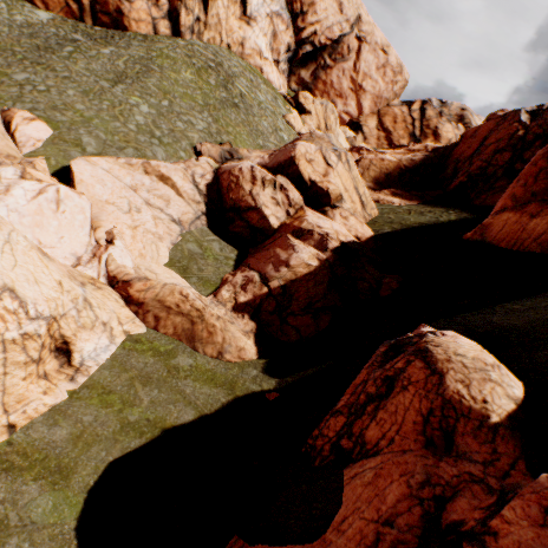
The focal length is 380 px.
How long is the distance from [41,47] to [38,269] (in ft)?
96.8

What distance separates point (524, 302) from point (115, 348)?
52.0ft

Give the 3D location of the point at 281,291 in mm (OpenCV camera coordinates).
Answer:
(355, 1003, 20261)

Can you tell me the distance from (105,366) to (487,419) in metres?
13.0

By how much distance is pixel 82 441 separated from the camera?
11.9 meters

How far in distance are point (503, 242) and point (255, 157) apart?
1888 cm

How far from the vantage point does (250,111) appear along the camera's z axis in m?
42.2

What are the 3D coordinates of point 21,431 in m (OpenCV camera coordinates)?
(-8.27, 5.19, 11.54)

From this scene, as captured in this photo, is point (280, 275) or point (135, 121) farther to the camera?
point (135, 121)

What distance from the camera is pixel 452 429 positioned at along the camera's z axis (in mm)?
8036

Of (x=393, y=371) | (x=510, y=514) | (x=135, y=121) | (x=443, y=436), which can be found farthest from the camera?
(x=135, y=121)

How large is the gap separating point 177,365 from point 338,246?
12.0 m

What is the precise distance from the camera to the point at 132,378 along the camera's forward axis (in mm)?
14497

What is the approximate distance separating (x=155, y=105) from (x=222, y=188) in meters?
11.7

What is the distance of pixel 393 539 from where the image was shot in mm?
6684

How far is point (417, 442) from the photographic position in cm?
823

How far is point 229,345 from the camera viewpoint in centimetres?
1673

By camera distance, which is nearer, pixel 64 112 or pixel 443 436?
pixel 443 436

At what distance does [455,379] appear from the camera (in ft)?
28.5

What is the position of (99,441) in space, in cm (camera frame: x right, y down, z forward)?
(-591, 568, 1204)

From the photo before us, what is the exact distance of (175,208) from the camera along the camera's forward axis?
24.5m

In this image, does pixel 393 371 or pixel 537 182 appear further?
pixel 537 182

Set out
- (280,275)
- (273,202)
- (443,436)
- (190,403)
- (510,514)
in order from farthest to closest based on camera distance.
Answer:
1. (273,202)
2. (280,275)
3. (190,403)
4. (443,436)
5. (510,514)
